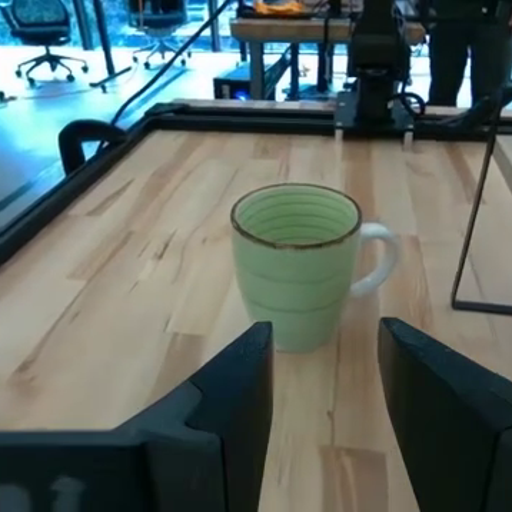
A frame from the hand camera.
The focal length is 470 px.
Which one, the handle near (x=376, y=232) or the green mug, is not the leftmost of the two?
the handle

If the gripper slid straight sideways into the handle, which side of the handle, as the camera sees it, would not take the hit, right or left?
right

